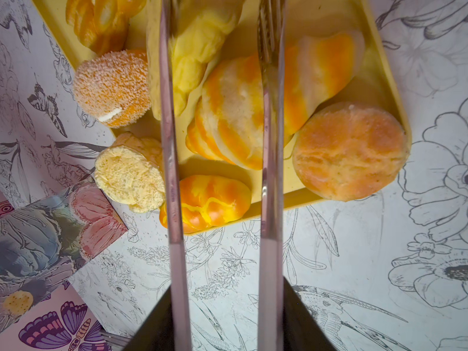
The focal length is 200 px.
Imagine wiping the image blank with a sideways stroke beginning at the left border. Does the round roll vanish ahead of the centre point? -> no
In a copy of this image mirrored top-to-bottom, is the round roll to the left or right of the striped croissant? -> right
